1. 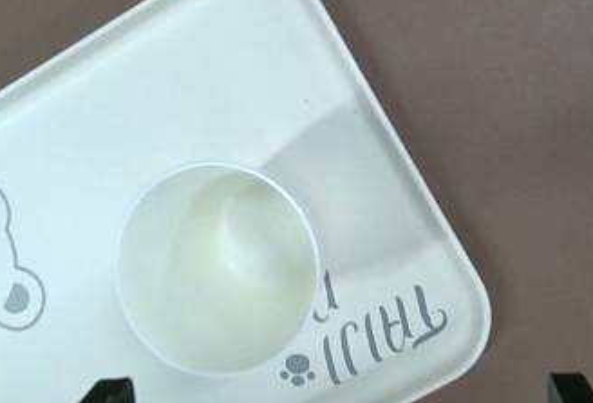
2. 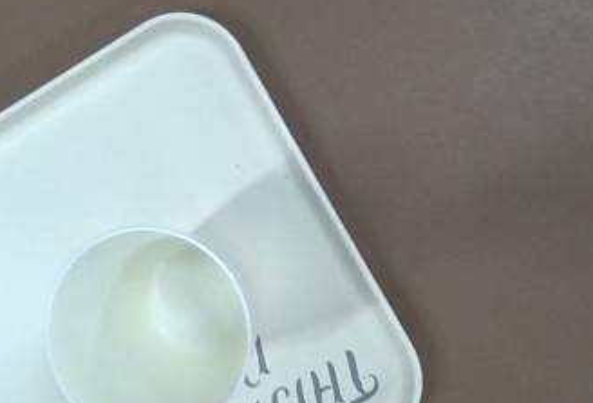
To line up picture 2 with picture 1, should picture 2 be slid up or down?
up
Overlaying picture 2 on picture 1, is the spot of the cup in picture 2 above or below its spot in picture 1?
below
